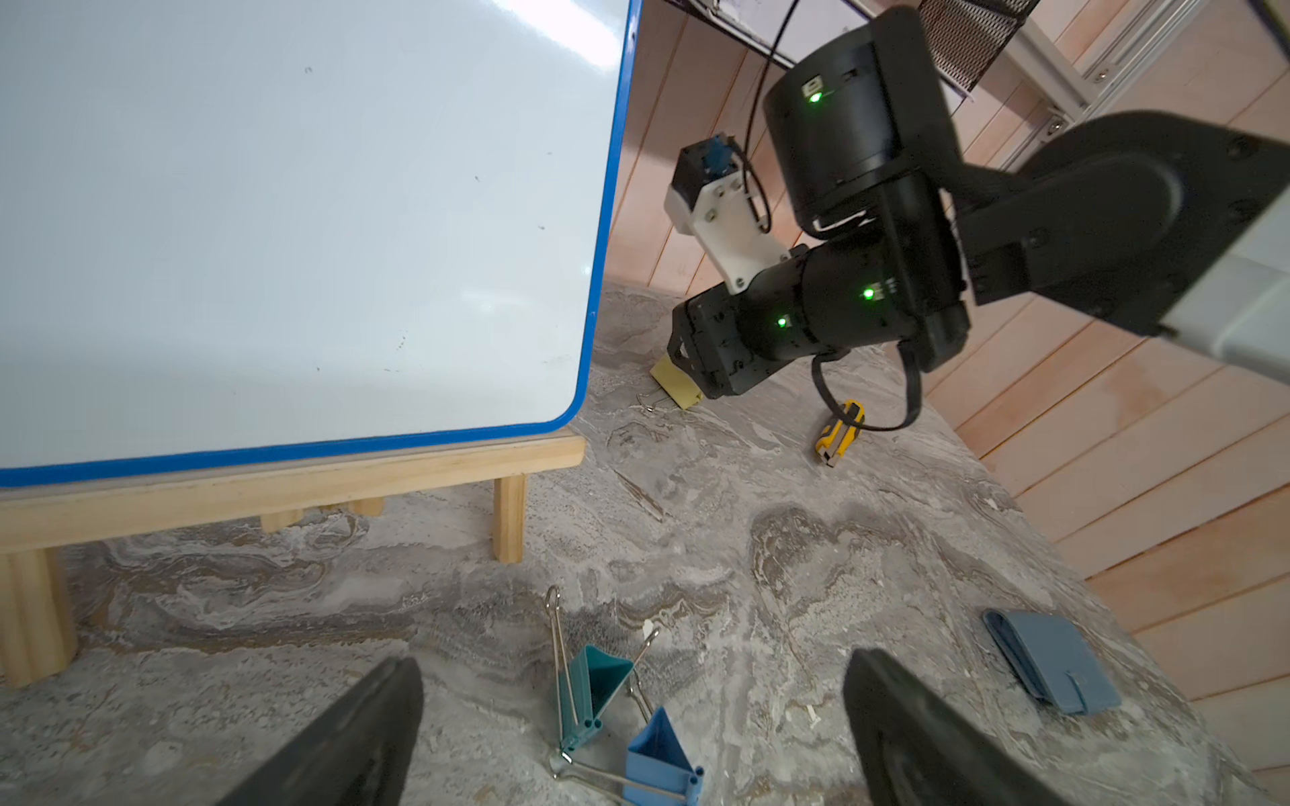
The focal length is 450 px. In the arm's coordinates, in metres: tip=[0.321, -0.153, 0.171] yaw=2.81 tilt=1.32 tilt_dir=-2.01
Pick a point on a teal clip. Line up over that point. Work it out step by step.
Teal clip: at (594, 687)
Spot straight below the gripper: below the image
Offset right in the image ≈ 0.032 m
Offset up in the image ≈ 0.037 m
Image right, in the arm's axes = (cos(yaw), sin(yaw)) = (cos(2.81), sin(2.81)) = (-0.946, 0.326)
Image up, in the arm's axes = (-sin(yaw), cos(yaw)) = (-0.326, -0.946)
Move = offset right × image right + offset up × image up = 0.032 × (-0.946, 0.326) + 0.037 × (-0.326, -0.946) = (-0.042, -0.025) m
New position = tip + move = (0.321, -0.153) + (-0.042, -0.025) = (0.279, -0.178) m
Length of the move = √((-0.042)² + (-0.025)²) = 0.049 m
Lined up before the move (within 0.02 m)? 0.049 ≥ 0.02, so no
